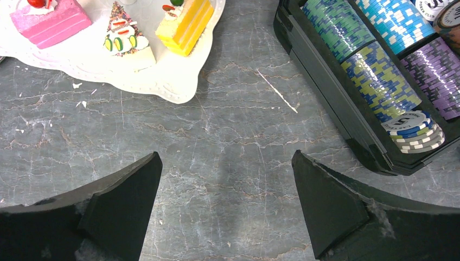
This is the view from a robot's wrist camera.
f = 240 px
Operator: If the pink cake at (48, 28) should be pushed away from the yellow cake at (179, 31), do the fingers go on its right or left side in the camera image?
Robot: right
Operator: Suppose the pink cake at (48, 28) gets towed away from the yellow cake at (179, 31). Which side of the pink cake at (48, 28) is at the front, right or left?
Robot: left
